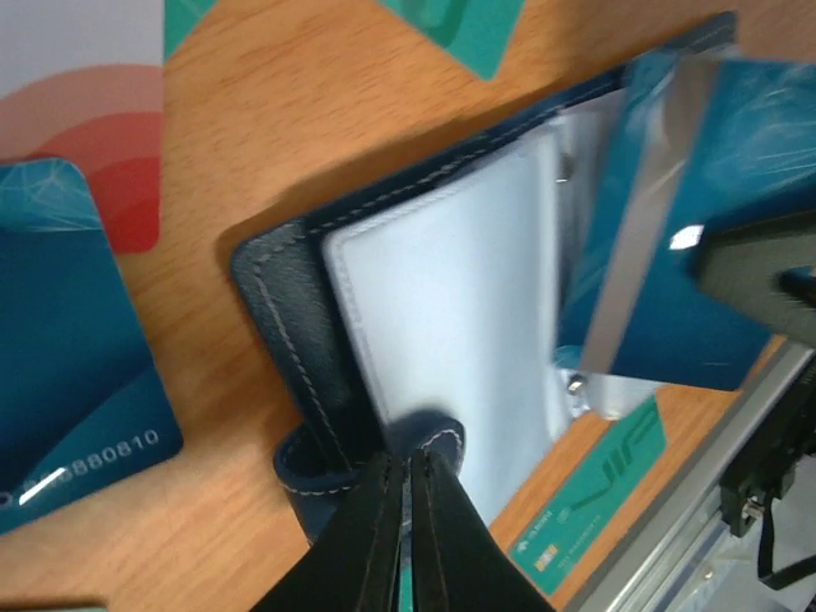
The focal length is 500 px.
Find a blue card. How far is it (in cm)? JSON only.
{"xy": [712, 152], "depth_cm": 10.5}
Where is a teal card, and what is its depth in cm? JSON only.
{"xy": [576, 515], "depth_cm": 19.6}
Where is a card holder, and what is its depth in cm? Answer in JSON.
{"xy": [380, 344], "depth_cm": 9.9}
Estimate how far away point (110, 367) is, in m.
0.08
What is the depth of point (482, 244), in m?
0.11
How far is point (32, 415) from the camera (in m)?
0.07
